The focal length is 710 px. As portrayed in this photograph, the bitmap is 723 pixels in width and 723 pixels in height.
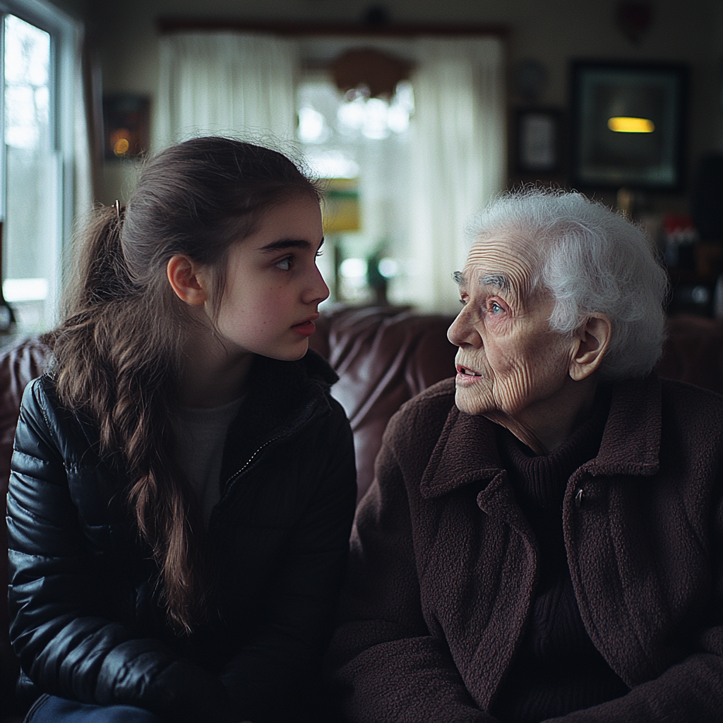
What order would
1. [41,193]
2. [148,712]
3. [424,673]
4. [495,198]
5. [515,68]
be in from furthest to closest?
[515,68] → [41,193] → [495,198] → [424,673] → [148,712]

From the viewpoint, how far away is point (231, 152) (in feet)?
3.63

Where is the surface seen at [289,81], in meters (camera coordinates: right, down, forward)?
(-0.52, -2.02, 5.09)

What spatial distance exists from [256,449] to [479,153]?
4.54m

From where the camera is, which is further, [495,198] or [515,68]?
[515,68]

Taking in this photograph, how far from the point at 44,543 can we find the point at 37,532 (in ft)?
0.07

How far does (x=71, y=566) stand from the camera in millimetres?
1075

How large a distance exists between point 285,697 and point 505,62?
516 centimetres

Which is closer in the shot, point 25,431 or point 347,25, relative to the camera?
point 25,431

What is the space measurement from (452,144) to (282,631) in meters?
4.62

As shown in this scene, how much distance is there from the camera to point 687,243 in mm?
4836

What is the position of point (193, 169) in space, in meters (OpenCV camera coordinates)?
(-0.26, -0.29, 1.08)

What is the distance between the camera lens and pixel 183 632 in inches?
44.8

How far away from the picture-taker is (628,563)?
1068mm

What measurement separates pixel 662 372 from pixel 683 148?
460 cm

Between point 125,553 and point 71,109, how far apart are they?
4.31 meters

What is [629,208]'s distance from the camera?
196 inches

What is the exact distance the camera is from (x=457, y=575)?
114cm

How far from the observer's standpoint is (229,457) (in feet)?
3.80

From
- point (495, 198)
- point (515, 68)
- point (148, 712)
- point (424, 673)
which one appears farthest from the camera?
point (515, 68)

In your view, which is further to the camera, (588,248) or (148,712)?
(588,248)

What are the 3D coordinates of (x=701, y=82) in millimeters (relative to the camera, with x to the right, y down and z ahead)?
(2636, -2165, 5480)

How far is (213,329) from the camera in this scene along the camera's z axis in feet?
3.68
